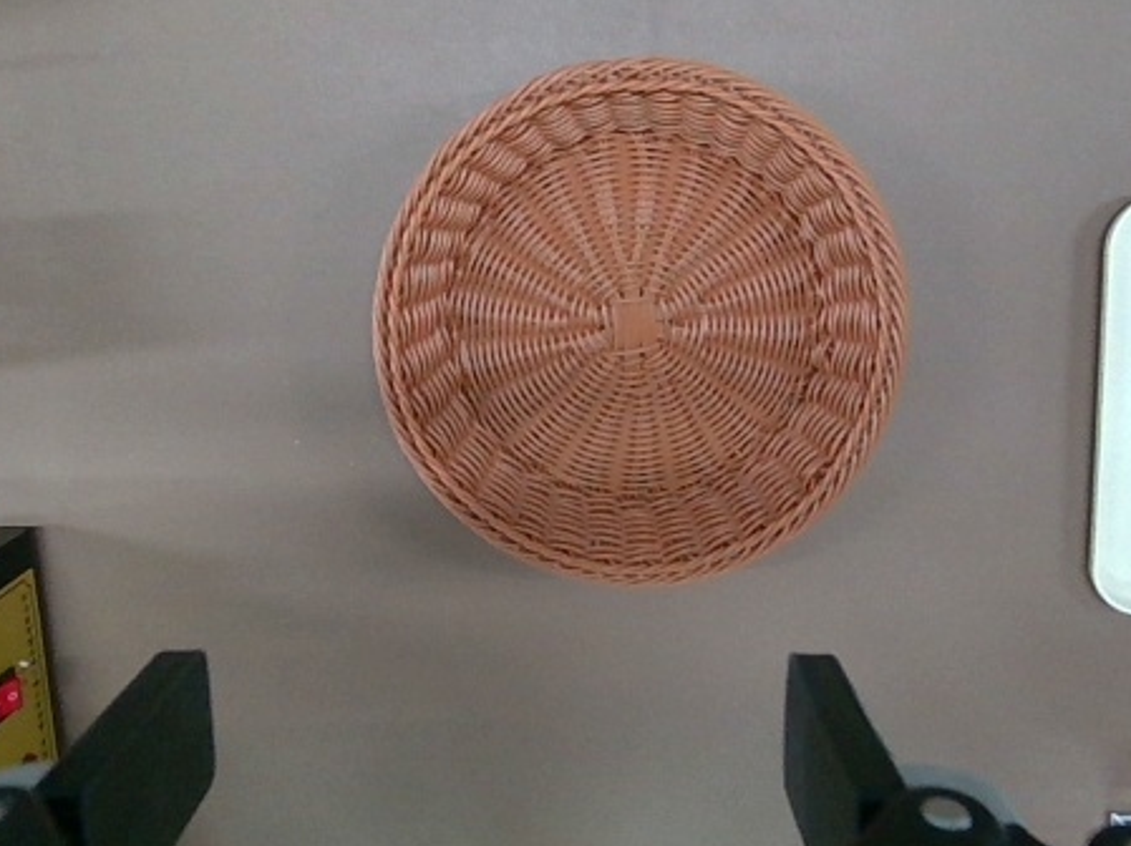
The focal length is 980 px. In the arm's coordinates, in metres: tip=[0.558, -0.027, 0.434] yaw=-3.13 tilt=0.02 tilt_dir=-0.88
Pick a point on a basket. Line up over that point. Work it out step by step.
Basket: pixel (641, 315)
Where the gripper would land: (564, 337)
Offset right in the picture: about 0.045 m
Offset up in the picture: about 0.012 m
Picture right, in the arm's axes = (cos(yaw), sin(yaw)) = (cos(-3.13), sin(-3.13)) = (-1.000, -0.012)
Picture up, in the arm's axes = (-sin(yaw), cos(yaw)) = (0.012, -1.000)
Move = offset right * picture right + offset up * picture up = 0.045 * (-1.000, -0.012) + 0.012 * (0.012, -1.000) = (-0.045, -0.013) m
Target = tip + move = (0.558, -0.027) + (-0.045, -0.013) = (0.513, -0.040) m
Length of the move = sqrt((-0.045)^2 + (-0.013)^2) = 0.047 m
Already lined up (within 0.02 m)? 0.047 >= 0.02, so no
